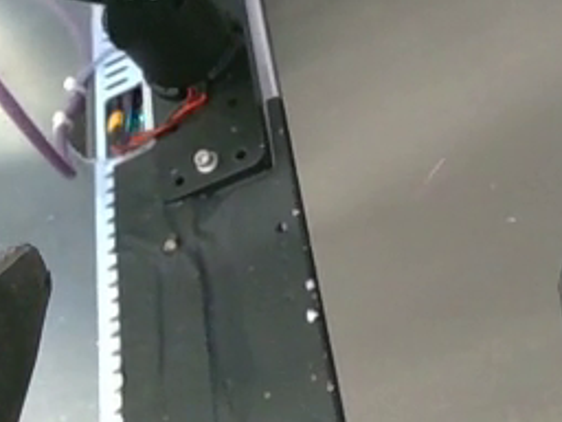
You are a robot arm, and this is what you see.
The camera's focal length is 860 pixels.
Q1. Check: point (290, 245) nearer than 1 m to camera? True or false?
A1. true

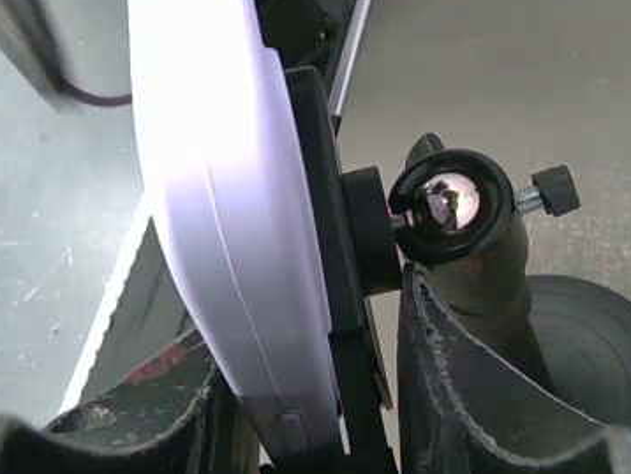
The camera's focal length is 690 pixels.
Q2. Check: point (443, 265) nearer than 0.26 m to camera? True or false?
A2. true

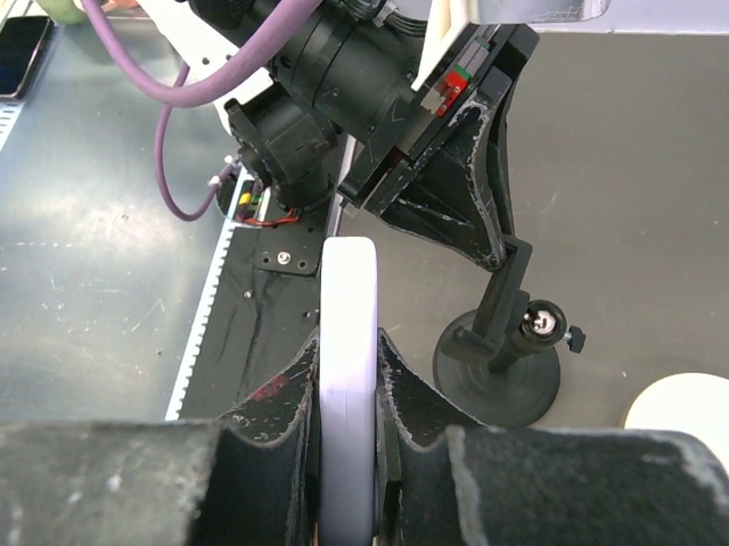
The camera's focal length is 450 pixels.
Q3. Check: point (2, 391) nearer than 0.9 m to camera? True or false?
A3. true

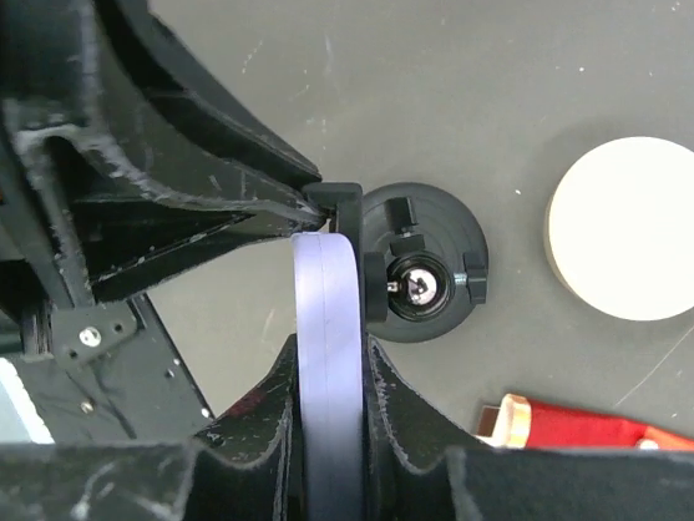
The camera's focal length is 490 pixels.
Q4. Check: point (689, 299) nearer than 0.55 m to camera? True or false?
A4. true

